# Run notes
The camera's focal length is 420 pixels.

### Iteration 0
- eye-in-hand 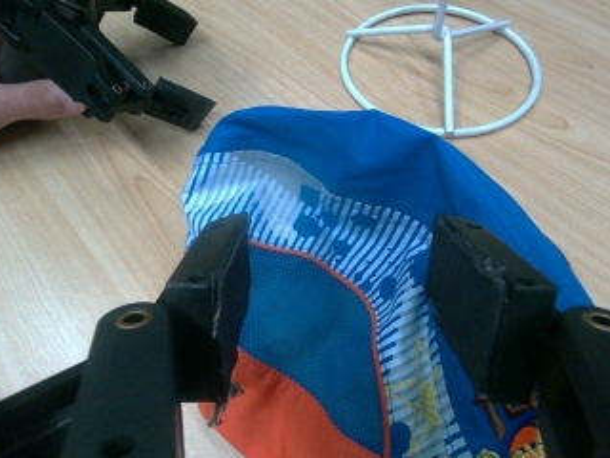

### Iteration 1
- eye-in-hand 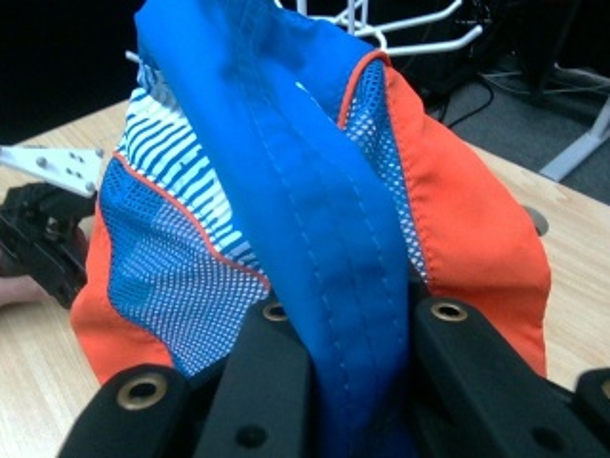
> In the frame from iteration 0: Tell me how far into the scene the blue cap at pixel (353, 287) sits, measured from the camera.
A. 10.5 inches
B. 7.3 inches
B. 7.3 inches
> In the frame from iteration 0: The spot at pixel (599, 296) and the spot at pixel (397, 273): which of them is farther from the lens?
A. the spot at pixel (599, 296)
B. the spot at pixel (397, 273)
A. the spot at pixel (599, 296)
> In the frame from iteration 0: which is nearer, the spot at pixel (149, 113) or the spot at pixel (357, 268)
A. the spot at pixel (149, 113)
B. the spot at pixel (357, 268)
B. the spot at pixel (357, 268)
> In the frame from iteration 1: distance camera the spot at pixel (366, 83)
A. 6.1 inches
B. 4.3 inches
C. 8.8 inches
B. 4.3 inches
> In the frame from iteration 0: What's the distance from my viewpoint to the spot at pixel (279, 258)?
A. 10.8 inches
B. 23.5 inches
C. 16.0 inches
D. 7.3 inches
D. 7.3 inches
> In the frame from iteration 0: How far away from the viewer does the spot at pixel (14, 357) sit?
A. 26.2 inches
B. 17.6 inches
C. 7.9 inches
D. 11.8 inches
C. 7.9 inches
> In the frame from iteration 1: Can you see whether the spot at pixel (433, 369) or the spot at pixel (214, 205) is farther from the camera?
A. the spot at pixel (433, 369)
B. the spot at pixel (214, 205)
B. the spot at pixel (214, 205)
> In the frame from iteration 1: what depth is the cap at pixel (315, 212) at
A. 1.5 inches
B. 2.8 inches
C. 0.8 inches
B. 2.8 inches
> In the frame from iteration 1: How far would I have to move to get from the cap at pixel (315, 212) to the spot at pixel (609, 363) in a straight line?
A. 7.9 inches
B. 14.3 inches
B. 14.3 inches
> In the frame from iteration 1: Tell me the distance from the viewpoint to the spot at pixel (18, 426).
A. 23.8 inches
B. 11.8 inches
B. 11.8 inches
